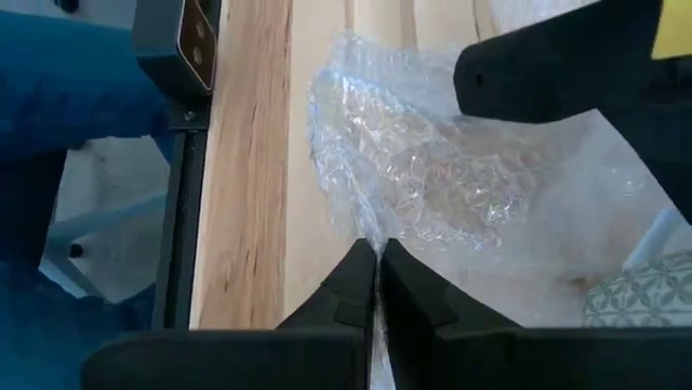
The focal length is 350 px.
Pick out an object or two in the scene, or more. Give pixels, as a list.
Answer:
- bubble wrap (372, 235)

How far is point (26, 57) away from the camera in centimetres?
40.7

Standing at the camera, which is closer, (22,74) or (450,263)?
(450,263)

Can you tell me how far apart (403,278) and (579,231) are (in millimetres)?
168

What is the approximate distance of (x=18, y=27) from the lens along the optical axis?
0.411 m

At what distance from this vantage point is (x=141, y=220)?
0.972 meters

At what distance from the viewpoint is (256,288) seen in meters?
0.195

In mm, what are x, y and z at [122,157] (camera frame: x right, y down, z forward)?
(-663, -116, 1034)

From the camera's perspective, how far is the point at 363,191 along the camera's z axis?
19.9cm

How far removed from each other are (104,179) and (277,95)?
3.354ft

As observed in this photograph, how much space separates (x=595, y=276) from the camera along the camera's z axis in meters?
0.189

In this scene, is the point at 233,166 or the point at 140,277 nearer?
the point at 233,166

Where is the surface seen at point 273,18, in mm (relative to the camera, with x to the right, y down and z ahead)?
(-52, -126, 247)

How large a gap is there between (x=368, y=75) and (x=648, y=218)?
0.596 ft

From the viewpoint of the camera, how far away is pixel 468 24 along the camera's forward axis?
0.822 ft

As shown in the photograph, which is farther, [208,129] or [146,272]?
[146,272]

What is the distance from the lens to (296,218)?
8.14 inches
